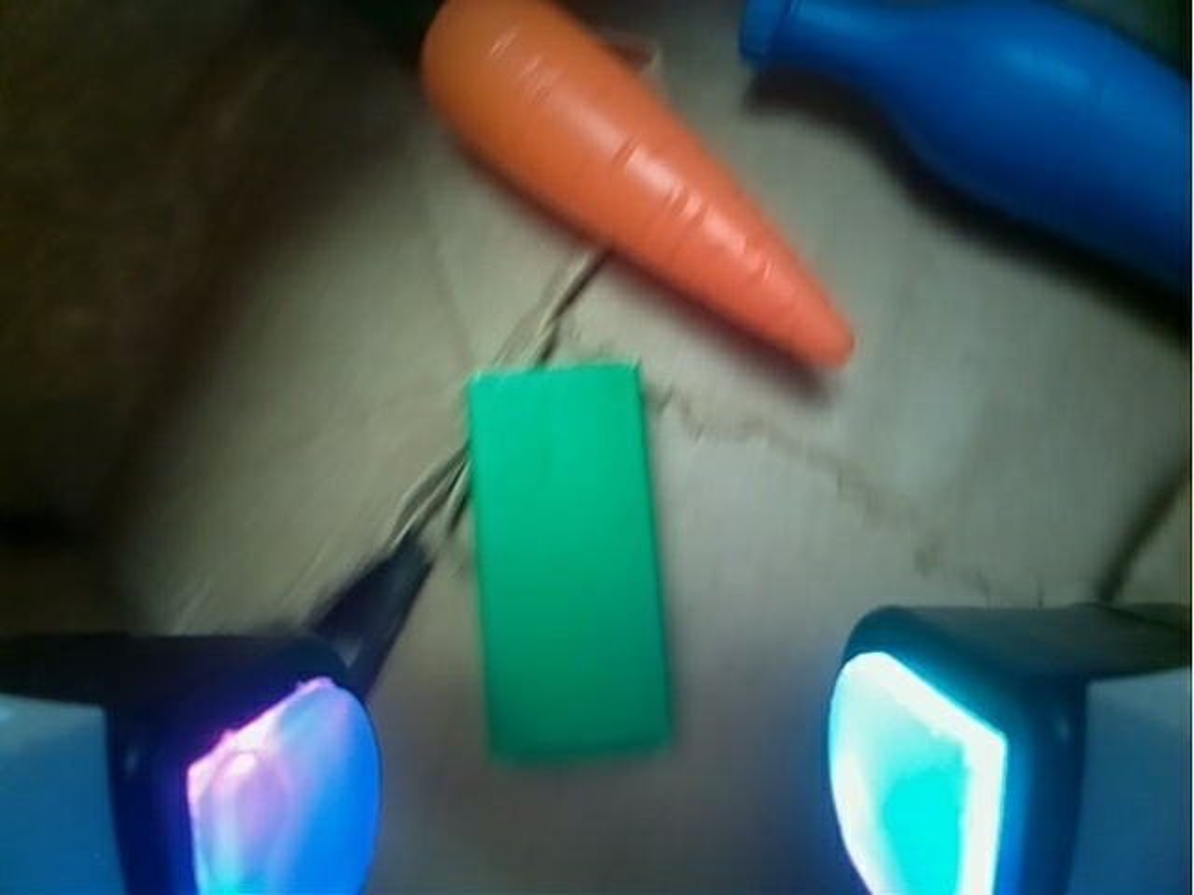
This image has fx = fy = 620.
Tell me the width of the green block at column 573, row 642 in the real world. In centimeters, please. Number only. 2.9
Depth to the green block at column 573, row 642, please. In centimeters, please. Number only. 9.7
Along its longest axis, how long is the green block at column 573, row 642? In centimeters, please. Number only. 6.2
